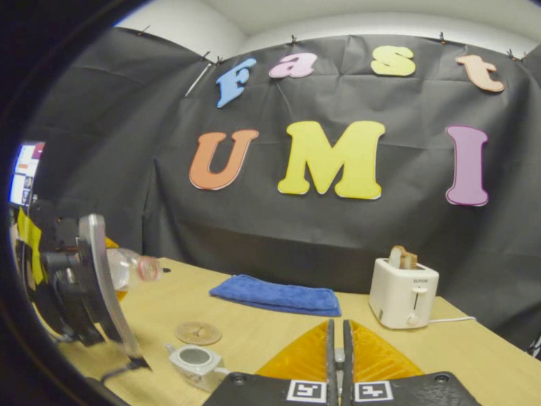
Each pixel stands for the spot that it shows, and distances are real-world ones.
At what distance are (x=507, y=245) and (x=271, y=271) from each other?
2.715 ft

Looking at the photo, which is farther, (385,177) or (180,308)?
(385,177)

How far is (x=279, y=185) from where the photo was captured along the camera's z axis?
0.84 m

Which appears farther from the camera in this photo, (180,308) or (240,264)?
(240,264)

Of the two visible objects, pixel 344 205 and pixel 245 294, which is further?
pixel 344 205

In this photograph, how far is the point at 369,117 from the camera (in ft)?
2.35

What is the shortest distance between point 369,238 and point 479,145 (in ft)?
1.68

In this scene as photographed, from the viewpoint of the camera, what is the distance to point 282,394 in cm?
5.2

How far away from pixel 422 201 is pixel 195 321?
0.72 meters

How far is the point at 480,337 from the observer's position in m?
0.26

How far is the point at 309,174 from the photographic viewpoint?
0.79 meters

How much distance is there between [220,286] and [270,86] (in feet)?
3.14

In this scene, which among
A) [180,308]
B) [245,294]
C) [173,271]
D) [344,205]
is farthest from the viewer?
[173,271]

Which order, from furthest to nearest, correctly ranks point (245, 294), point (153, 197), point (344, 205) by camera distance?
point (153, 197) > point (344, 205) > point (245, 294)

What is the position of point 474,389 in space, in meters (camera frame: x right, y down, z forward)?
(0.268, 0.301, 0.113)

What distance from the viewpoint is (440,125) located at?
57.3 centimetres

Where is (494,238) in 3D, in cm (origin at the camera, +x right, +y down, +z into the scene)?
(65.1, 9.2, 43.2)

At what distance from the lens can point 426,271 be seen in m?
0.41

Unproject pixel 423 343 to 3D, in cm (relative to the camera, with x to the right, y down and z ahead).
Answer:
(29.4, 32.1, 30.4)

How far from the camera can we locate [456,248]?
508 mm

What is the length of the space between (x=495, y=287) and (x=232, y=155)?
1124 mm

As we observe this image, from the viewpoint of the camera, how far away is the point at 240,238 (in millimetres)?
870

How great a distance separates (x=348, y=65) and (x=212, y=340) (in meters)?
1.16
